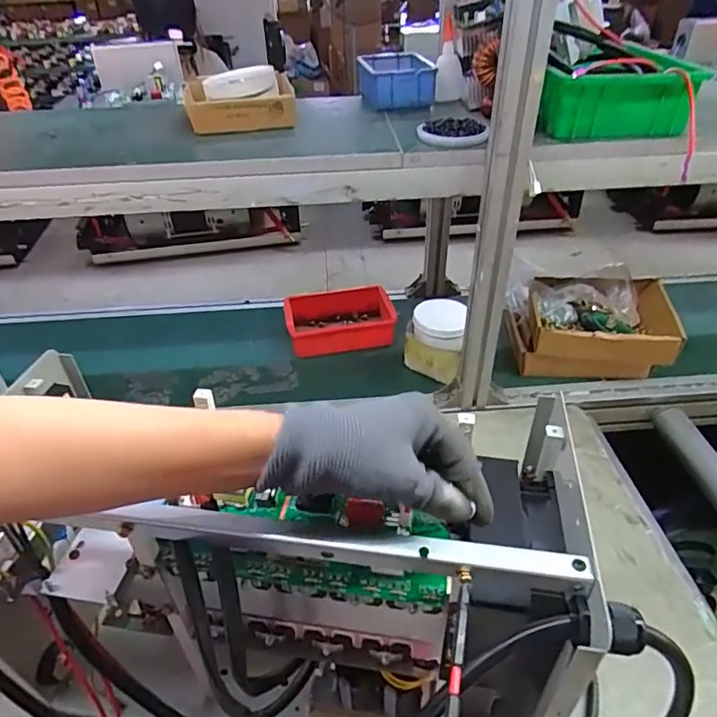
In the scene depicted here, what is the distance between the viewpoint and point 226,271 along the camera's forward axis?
123.4 cm

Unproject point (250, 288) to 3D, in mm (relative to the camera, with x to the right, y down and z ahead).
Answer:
(-249, -162, 1213)

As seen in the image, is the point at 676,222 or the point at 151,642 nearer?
the point at 151,642

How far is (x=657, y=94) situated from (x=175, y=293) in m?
0.97

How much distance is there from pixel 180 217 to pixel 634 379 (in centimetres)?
103.5

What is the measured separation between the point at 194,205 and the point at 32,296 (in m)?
0.76

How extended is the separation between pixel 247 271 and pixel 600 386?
798 mm

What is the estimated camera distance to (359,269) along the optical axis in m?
1.22

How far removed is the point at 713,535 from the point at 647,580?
3.613 feet

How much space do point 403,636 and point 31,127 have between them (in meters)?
0.83

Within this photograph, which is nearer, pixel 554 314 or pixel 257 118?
pixel 257 118

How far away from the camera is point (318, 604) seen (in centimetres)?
42.1

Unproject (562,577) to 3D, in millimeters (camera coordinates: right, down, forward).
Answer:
(118, 127, 307)

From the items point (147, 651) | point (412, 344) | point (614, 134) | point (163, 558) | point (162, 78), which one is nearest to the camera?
point (163, 558)

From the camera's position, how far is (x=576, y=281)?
943mm

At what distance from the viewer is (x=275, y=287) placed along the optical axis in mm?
1223

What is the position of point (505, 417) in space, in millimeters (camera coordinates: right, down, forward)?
(238, 96, 860)

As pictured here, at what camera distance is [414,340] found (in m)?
0.90

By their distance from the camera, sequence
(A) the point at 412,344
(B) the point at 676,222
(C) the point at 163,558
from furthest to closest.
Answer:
(B) the point at 676,222 > (A) the point at 412,344 > (C) the point at 163,558

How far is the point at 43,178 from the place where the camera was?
62.5 cm

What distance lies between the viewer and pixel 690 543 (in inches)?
57.66

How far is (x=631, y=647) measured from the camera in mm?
304

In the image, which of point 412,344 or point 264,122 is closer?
point 264,122
